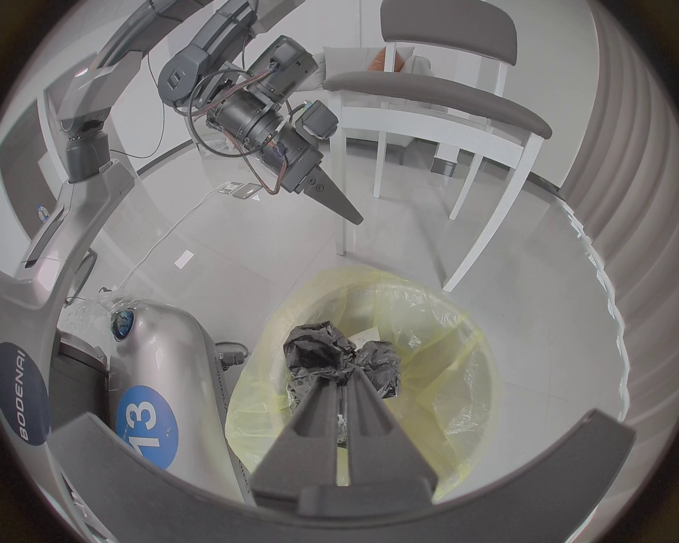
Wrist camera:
[request] The surface at [463, 372] or the surface at [369, 198], which one's closer?
[reply] surface at [463, 372]
[request] Which lies at a shorter distance from the camera: the surface at [243, 198] or the surface at [471, 221]?
[reply] surface at [471, 221]
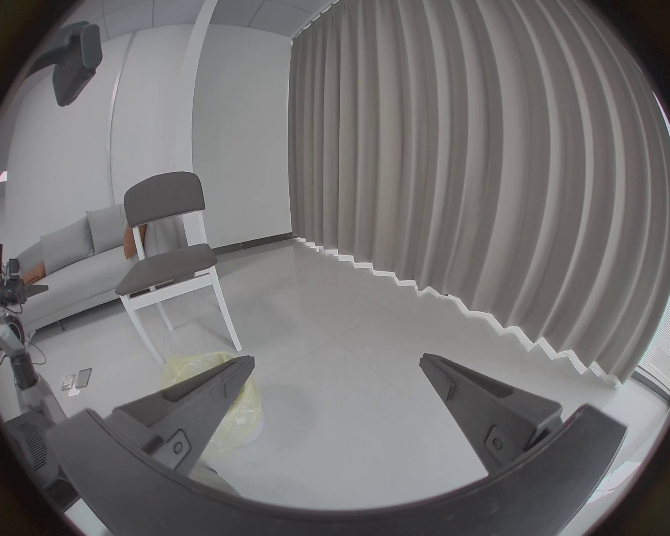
[request] The surface at [251, 170] or the surface at [206, 270], which one's closer?
[reply] surface at [206, 270]
[request] Which lies at a shorter distance from the camera: the surface at [327, 239] or the surface at [386, 382]?
[reply] surface at [386, 382]
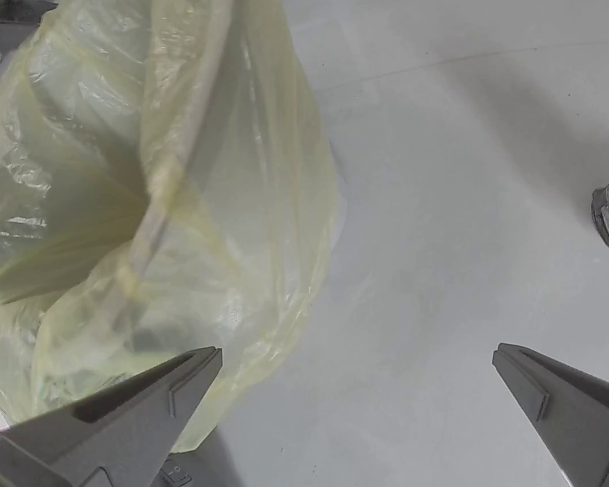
[request] The surface at [516, 174] or the surface at [318, 371], which one's closer?
[reply] surface at [516, 174]
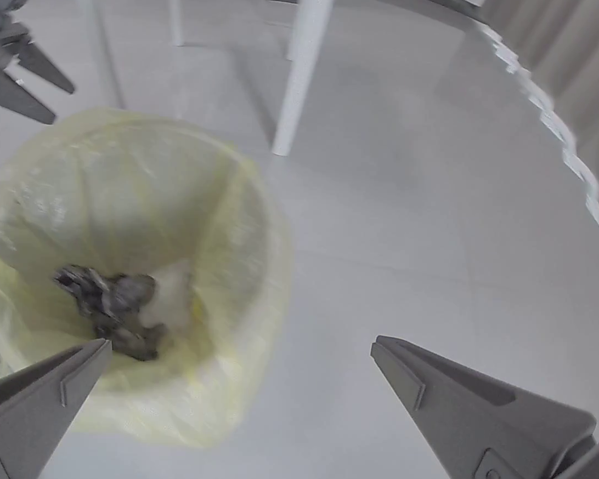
[request] The surface at [57, 159] or the surface at [478, 150], which one's closer?
[reply] surface at [57, 159]
